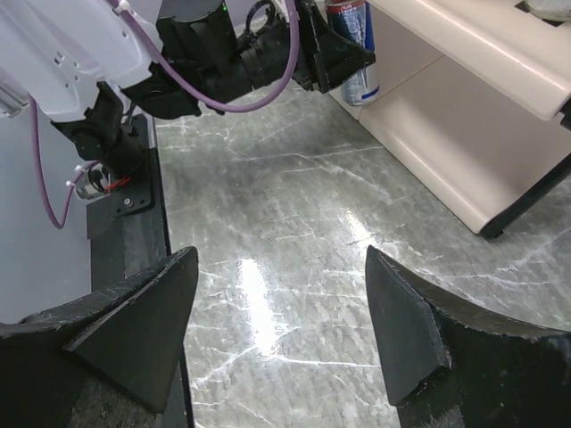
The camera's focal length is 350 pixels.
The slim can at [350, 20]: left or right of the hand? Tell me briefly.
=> The slim can at [350, 20]? right.
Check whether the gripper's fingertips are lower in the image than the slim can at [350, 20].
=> Yes.
